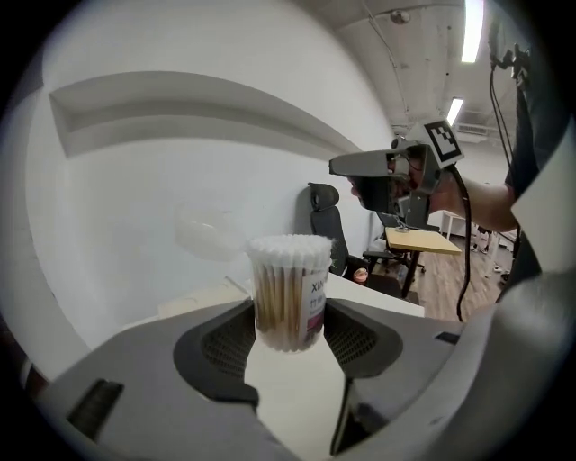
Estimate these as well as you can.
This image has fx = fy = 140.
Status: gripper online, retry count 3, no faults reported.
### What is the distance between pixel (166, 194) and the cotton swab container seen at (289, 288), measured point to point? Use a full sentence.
A string stretched from pixel (166, 194) to the cotton swab container seen at (289, 288) would measure 0.525 m.

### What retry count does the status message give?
3 retries

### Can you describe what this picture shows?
A gripper holds a clear container of cotton swabs above a white surface, with a person holding another device on the right and an office space behind.

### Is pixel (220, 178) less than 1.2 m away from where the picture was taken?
yes

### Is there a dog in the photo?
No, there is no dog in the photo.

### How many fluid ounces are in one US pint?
There are 16 US fluid ounces in one US pint.

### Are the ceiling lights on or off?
They are on.

